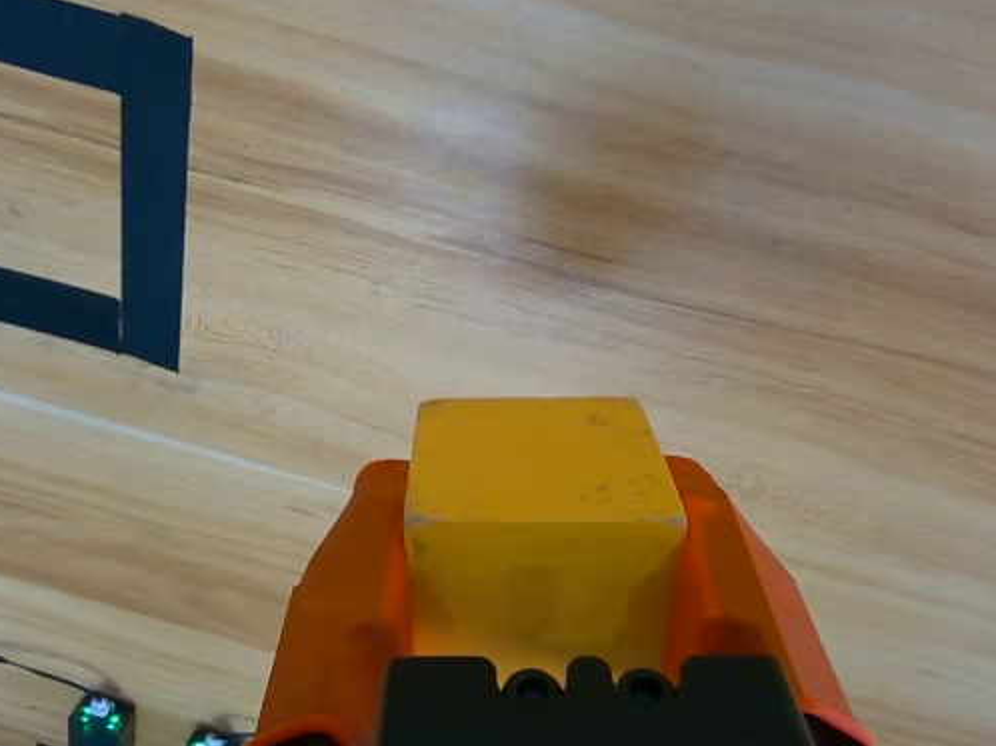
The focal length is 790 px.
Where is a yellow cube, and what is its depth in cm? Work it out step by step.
Pixel: (547, 521)
Edge pixels: (407, 538), (683, 538)
Size in pixels = 683 - 407 = 276 px
Actual size ≈ 4.2 cm
Distance from the camera = focal length · actual size / size in pixels = 790 · 4.2 / 276 = 12.0 cm
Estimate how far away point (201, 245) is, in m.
0.234
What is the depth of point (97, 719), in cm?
33.9
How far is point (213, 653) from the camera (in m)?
0.327
